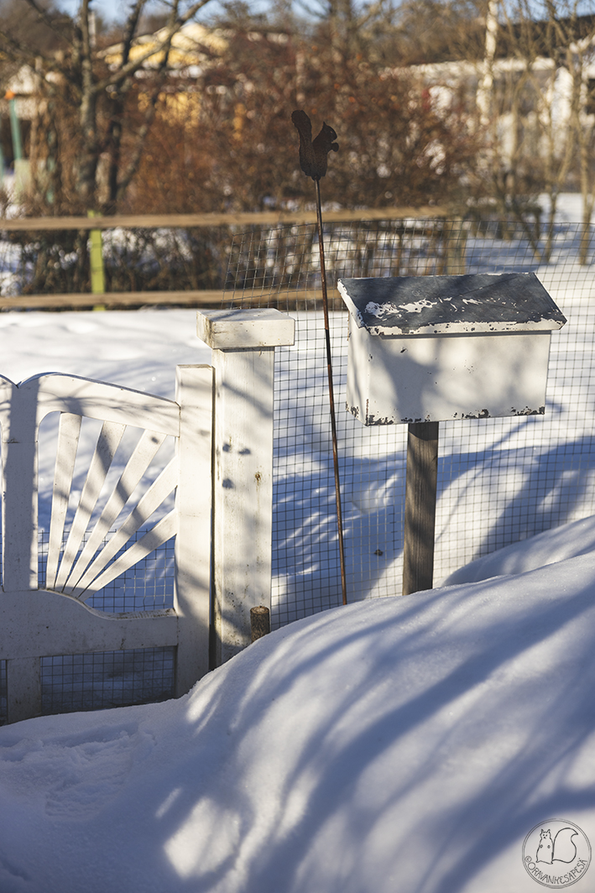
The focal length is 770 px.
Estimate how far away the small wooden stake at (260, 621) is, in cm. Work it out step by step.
Edge pixels: (259, 605), (260, 637)
Real size ≈ 11.4 cm
Apparent size = √((260 − 259)² + (637 − 605)²) = 32 px
Depth = focal length × real size ÷ apparent size = 770 × 11.4 ÷ 32 = 274.3 cm
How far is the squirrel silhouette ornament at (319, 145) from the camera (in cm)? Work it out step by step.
Edge pixels: (303, 110), (316, 180)
Real size ≈ 25.9 cm
Apparent size = √((316 − 303)² + (180 − 110)²) = 71 px
Depth = focal length × real size ÷ apparent size = 770 × 25.9 ÷ 71 = 280.9 cm
